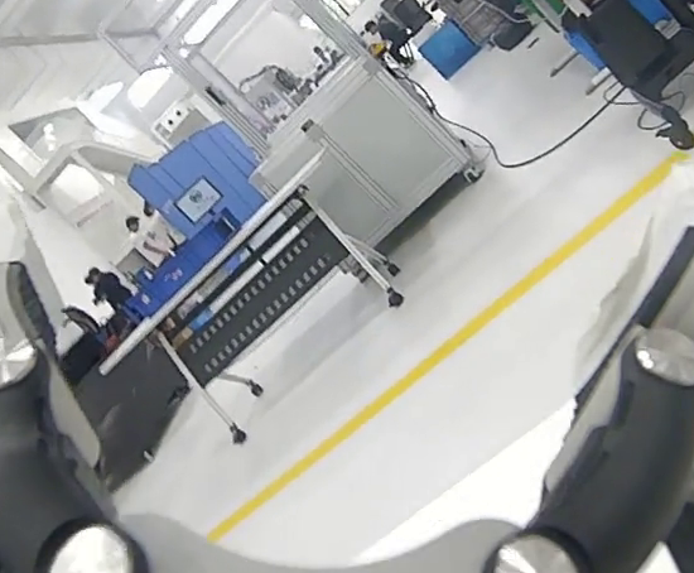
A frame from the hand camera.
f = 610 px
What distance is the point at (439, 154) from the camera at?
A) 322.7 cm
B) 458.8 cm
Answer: A) 322.7 cm
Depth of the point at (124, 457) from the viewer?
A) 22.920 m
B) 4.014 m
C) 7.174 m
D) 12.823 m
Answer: B) 4.014 m
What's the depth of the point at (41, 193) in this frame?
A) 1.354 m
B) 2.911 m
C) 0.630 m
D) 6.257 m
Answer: D) 6.257 m
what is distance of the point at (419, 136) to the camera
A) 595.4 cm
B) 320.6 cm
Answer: B) 320.6 cm
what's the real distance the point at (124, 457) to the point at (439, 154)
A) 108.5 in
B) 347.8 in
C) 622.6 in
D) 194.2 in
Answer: A) 108.5 in
